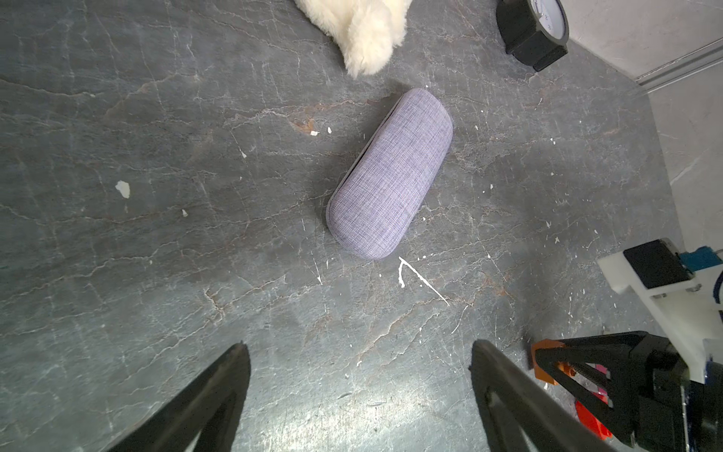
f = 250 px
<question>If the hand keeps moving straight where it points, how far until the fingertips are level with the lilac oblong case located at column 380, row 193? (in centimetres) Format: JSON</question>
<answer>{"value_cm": 11.0}</answer>
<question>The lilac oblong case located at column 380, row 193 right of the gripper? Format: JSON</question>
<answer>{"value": true}</answer>
